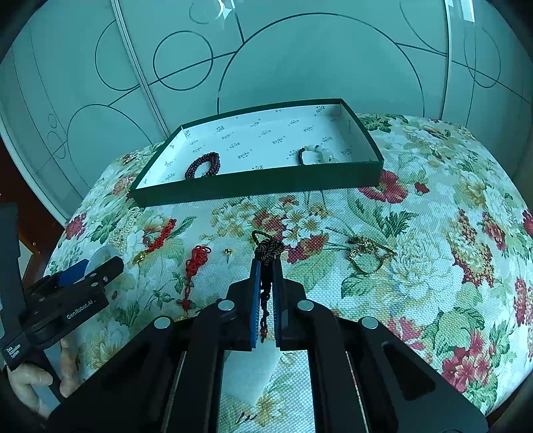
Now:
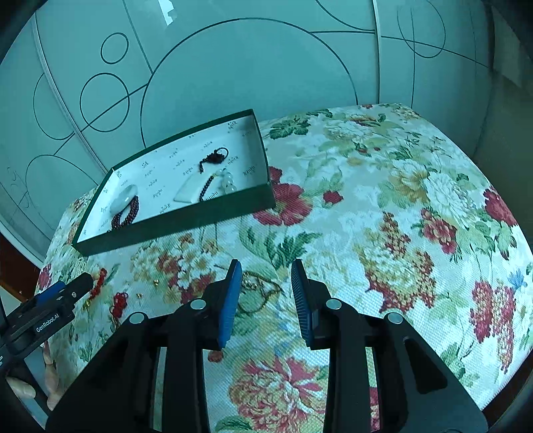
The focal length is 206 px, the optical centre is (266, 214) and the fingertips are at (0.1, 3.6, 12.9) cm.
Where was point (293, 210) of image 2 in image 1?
[393, 191]
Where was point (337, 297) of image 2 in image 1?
[434, 266]
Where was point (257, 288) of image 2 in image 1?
[372, 251]
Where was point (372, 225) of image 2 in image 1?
[452, 215]
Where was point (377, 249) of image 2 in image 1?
[457, 234]
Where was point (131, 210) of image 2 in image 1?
[211, 164]
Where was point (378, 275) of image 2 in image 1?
[459, 254]
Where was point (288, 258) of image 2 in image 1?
[395, 230]
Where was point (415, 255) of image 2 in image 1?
[481, 245]
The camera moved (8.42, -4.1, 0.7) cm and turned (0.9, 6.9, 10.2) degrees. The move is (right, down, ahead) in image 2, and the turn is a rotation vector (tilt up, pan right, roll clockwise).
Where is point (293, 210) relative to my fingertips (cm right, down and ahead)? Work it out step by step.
In image 1: (393, 191)
Lens distortion: too large to triangulate
Depth ≈ 20.8 cm
Right of the camera = (x - centre x) * depth / focal length = (293 - 266) * 20.8 / 206 = 2.7 cm
Down from the camera = (y - centre y) * depth / focal length = (210 - 214) * 20.8 / 206 = -0.4 cm
Offset = (right, down, depth) - fingertips = (2.7, -0.4, 20.8) - (0.1, 3.6, 12.9) = (2.6, -4.0, 7.9) cm
If I closed now, would that point be between the fingertips? no
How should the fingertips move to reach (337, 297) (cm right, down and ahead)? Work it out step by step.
In image 1: (434, 266)
Lens distortion: too large to triangulate
Depth ≈ 14.3 cm
Right of the camera ≈ 5.5 cm
Down from the camera ≈ 6.4 cm
Offset = (right, down, depth) - fingertips = (5.5, 6.4, 14.3) - (0.1, 3.6, 12.9) = (5.4, 2.8, 1.4) cm
If I closed now, would that point be between the fingertips? no
